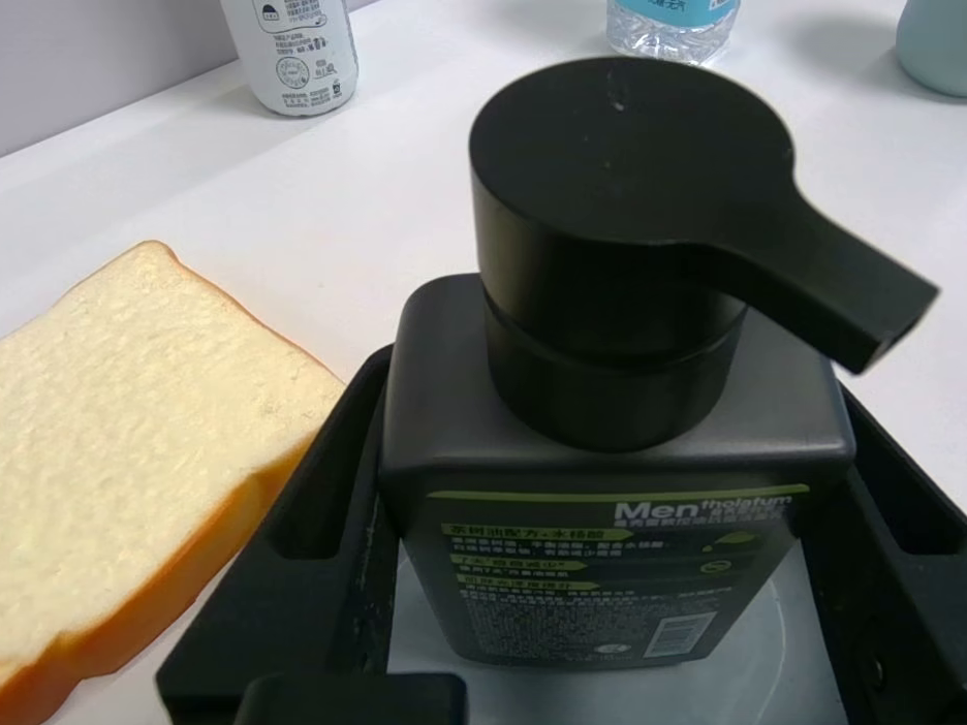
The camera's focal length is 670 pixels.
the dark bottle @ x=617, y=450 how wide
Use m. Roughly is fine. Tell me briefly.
The real width of the dark bottle @ x=617, y=450 is roughly 0.07 meters.
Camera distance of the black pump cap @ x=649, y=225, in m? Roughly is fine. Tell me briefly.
The camera sees the black pump cap @ x=649, y=225 at a depth of 0.06 meters.
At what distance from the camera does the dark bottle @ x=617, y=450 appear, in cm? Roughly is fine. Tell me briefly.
In camera coordinates, the dark bottle @ x=617, y=450 has a depth of 9 centimeters.
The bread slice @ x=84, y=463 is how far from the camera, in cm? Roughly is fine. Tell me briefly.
The camera is separated from the bread slice @ x=84, y=463 by 18 centimeters.
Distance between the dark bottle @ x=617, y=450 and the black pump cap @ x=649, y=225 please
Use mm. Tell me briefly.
The Euclidean distance from the dark bottle @ x=617, y=450 to the black pump cap @ x=649, y=225 measures 34 millimeters.
